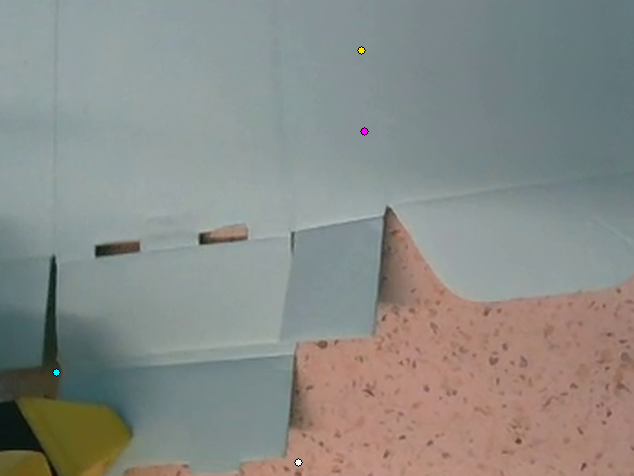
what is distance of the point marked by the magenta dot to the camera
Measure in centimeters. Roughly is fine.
around 27 cm

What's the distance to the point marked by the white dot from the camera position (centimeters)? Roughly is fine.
around 26 cm

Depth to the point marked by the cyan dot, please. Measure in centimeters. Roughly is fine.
around 31 cm

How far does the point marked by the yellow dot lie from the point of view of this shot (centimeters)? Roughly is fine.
around 27 cm

